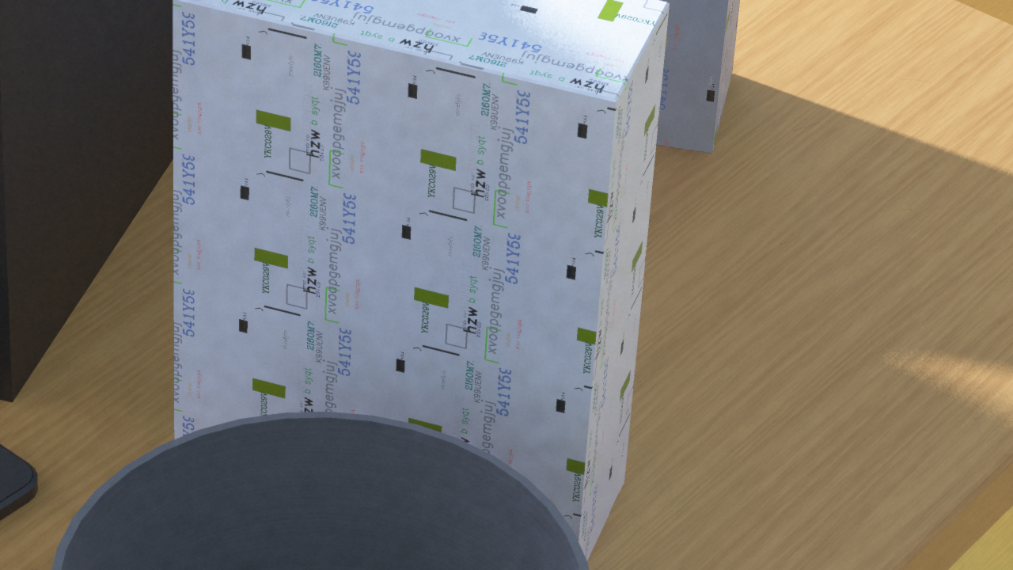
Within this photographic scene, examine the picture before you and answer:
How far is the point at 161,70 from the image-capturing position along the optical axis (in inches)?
58.02

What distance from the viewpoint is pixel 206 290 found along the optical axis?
130.1cm

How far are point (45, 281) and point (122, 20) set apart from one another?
0.102 m

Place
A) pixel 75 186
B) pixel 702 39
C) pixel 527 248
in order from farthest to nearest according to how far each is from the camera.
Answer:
pixel 702 39
pixel 75 186
pixel 527 248

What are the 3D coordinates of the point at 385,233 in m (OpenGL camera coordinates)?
(-0.040, 0.017, -1.260)

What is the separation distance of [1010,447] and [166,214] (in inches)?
13.47

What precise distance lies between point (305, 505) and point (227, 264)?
8.8 centimetres

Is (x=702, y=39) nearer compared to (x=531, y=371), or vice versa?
(x=531, y=371)

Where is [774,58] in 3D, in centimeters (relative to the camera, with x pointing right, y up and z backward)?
(11.3, 9.5, -159.1)

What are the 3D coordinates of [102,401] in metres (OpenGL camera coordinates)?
(-0.149, -0.043, -1.395)

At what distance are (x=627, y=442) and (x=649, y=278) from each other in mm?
125

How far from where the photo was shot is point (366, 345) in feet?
4.240

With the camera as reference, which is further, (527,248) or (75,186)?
(75,186)

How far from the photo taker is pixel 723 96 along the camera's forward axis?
1550 millimetres

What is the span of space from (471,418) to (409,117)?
0.402 ft

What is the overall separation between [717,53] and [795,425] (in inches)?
6.97

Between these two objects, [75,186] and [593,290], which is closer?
[593,290]

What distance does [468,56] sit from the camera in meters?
1.213

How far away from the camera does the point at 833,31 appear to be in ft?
5.281

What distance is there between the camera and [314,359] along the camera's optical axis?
1.304m

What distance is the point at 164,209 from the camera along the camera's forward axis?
4.881ft

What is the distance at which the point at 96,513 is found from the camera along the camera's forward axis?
1.212 metres

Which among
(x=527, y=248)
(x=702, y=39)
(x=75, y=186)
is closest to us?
(x=527, y=248)
